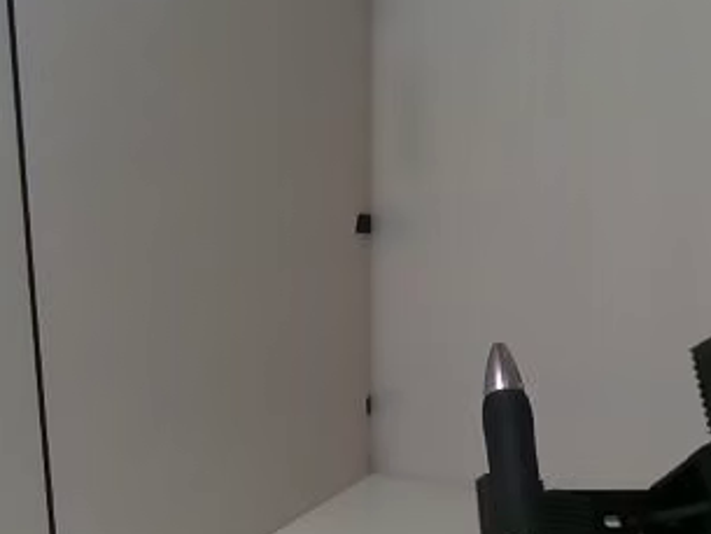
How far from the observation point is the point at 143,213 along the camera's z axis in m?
0.623

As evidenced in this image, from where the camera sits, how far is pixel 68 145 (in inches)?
22.23

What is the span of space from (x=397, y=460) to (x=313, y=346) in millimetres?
189

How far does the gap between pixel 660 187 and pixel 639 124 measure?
59 mm

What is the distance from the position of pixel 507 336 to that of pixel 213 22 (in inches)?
15.48

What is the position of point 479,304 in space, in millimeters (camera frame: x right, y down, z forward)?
(121, 36, 890)

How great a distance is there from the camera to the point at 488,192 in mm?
876

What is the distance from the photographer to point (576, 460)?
0.860 meters

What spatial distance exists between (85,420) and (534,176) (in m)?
0.464

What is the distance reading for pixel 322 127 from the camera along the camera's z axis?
823 millimetres

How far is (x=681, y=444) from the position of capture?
81.4cm

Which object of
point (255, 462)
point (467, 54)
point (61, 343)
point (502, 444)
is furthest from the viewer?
point (467, 54)

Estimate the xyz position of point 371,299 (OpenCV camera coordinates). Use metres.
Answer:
(0.018, 0.034, 0.931)

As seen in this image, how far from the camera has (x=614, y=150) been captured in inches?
32.28

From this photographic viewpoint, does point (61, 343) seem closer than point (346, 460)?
Yes

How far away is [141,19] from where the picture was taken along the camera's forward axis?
2.014 feet

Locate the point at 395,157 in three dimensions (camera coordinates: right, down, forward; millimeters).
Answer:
(41, -105, 913)

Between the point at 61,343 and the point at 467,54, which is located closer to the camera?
the point at 61,343

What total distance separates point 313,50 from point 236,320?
0.240 m

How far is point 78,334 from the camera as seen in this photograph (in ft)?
1.892

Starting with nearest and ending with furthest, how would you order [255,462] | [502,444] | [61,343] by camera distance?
1. [502,444]
2. [61,343]
3. [255,462]

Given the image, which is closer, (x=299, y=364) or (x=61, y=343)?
(x=61, y=343)

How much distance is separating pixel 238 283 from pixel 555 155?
1.047 feet
